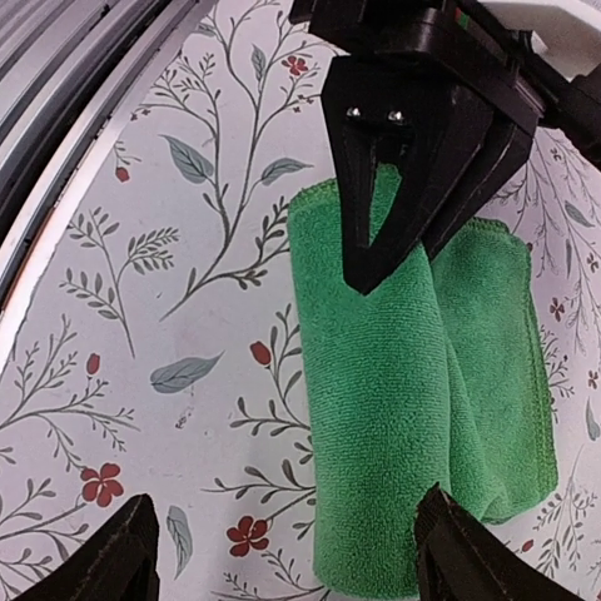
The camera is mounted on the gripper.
Input: The green towel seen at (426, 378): how far in front of the fingers, along the direction the hand points?
(1) 0.043 m
(2) 0.024 m
(3) 0.077 m
Output: 1
Input: You're trying to reach the green towel. Move left or right?
(1) right
(2) left
Output: 1
Input: In the gripper's frame, what's the up/down move from the current aim to the green towel in m?
Output: 0.009 m up.
